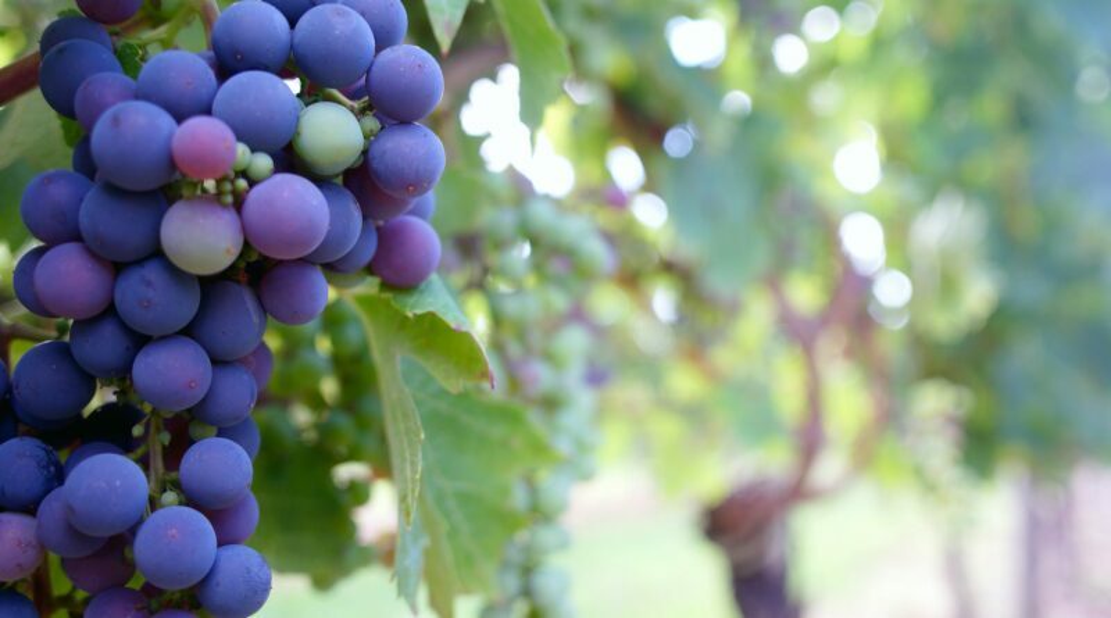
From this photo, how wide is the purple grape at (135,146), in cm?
Around 1.4 centimetres across.
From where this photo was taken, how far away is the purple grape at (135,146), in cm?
25.3 centimetres.
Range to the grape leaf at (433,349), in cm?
31.7 centimetres or so.
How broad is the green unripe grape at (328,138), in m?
Probably around 0.011 metres.
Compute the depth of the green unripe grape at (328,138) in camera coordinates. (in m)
It's roughly 0.268 metres from the lens.
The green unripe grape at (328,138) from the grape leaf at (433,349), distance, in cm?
6.1 centimetres or so.
